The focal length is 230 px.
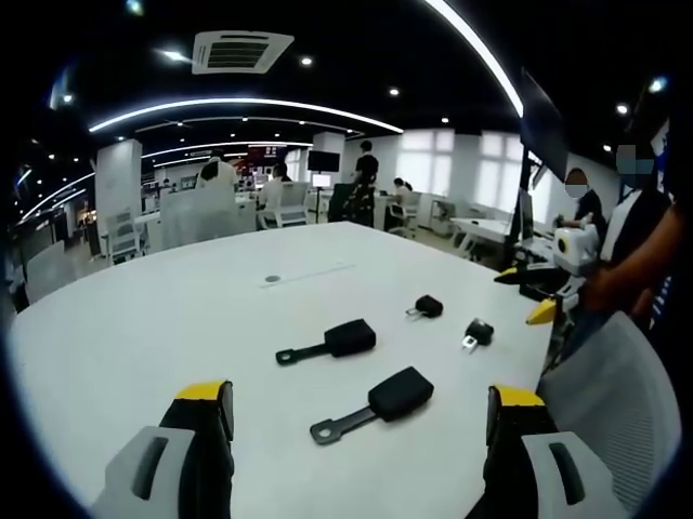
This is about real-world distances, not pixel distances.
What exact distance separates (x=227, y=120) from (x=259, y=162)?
2.615 metres

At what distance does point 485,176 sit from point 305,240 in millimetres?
4007

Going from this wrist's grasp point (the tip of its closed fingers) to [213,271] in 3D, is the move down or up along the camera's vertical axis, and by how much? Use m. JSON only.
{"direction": "up", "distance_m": 0.079}

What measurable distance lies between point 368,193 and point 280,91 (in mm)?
2790

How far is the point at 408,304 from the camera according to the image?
505 millimetres

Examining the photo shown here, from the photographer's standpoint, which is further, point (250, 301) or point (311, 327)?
point (250, 301)

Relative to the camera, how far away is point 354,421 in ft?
0.760

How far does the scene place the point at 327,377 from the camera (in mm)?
298

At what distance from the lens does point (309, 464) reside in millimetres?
177

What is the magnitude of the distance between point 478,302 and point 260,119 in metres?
5.593

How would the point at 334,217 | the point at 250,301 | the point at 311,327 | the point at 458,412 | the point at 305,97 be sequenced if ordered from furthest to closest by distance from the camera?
the point at 305,97 → the point at 334,217 → the point at 250,301 → the point at 311,327 → the point at 458,412

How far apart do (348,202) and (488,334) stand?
9.048 feet

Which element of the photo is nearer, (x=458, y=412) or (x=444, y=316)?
(x=458, y=412)

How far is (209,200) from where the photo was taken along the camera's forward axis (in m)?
1.000

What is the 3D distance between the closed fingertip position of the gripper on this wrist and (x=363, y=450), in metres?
0.154

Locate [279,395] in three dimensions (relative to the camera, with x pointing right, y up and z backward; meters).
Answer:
(-0.102, -0.152, -0.259)

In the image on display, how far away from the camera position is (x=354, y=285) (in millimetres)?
569

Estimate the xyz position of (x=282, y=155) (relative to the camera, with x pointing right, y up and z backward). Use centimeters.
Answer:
(-114.2, 185.7, -294.3)

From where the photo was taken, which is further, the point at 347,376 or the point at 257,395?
the point at 347,376

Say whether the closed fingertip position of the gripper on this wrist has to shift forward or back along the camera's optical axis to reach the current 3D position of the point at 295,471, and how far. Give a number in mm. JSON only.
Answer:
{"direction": "forward", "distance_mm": 50}

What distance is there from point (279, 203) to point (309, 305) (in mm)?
2312

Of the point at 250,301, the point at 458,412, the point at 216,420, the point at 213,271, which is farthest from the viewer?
the point at 213,271

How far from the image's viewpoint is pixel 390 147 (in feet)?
16.152

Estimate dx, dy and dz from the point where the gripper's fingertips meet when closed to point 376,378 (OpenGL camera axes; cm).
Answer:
(2.2, -8.3, -18.7)

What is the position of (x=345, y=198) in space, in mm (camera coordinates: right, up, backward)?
(-160, 1051, -2862)

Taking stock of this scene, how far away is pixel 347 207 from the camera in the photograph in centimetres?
289.3

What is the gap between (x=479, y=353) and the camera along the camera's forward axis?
356 mm
